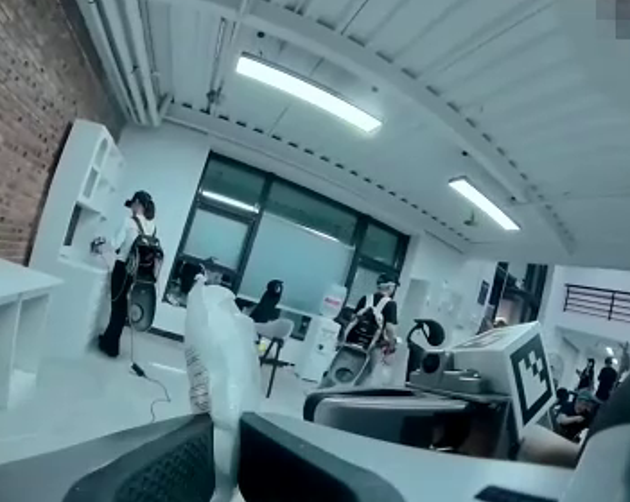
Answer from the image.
Compared with the point at (124,194), is the point at (435,443) farther from the camera? True or false? -> False.
how far between the point at (153,379) and the point at (124,194)
Give it in m. Just the number. -> 2.49
how much further is the point at (219,97) than the point at (33,302) from the cam
Give it in m. Just the number. -> 1.35
